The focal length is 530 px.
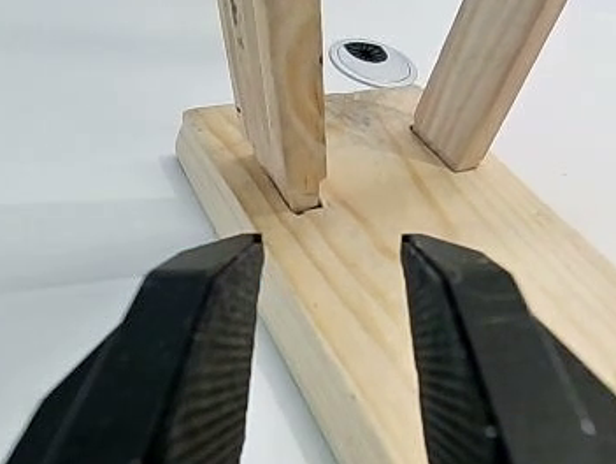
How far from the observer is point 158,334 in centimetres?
6.7

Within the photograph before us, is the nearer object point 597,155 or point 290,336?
point 290,336

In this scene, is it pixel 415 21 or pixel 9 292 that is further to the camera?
pixel 415 21

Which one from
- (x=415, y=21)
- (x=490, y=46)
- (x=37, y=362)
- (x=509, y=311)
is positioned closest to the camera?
(x=509, y=311)

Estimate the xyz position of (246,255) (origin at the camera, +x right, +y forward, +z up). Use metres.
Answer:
(-0.010, 0.090, -0.004)

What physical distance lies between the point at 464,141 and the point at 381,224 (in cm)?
6.4

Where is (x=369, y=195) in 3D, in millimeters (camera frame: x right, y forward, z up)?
(25, 210, 14)

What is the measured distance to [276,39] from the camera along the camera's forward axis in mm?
153

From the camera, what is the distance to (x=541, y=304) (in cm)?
18.1

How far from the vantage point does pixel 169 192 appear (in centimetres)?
22.6

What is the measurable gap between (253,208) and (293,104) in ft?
0.14

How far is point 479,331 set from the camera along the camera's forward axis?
0.07 metres

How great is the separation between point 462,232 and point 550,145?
0.16 m

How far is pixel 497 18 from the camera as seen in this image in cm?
20.8

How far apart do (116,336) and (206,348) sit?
0.01m

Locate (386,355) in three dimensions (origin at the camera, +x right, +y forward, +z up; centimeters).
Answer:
(2.4, 15.8, -3.7)

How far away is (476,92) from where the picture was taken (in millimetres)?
222

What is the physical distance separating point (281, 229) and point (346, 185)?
4.1 centimetres

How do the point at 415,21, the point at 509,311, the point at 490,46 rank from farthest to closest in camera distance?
1. the point at 415,21
2. the point at 490,46
3. the point at 509,311

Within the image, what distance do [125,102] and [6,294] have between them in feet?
0.39

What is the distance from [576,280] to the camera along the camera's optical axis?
0.638 feet

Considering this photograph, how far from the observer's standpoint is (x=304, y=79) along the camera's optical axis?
163 millimetres

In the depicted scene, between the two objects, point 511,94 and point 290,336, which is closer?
point 290,336
